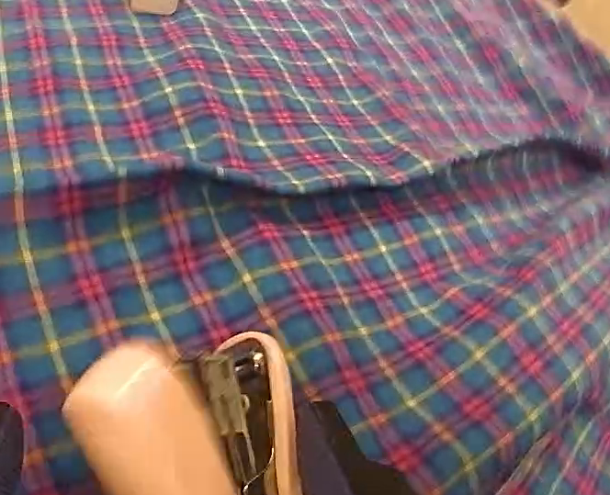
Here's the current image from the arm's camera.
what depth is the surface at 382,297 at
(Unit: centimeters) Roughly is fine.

20 centimeters

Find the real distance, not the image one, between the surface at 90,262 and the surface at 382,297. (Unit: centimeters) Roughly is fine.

10 centimeters

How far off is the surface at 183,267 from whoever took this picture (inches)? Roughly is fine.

7 inches

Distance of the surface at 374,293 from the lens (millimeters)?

195 millimeters

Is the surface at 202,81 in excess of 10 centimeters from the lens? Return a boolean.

true

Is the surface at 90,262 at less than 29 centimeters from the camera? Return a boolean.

true

